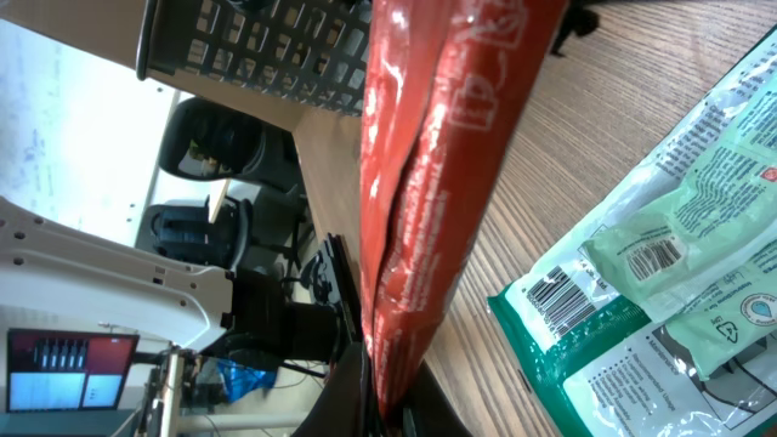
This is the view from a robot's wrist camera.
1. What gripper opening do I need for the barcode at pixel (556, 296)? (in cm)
About 3 cm, judging by the image.
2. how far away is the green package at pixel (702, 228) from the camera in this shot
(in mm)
The camera is 175 mm from the green package at pixel (702, 228).
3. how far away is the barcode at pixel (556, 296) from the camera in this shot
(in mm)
247 mm.
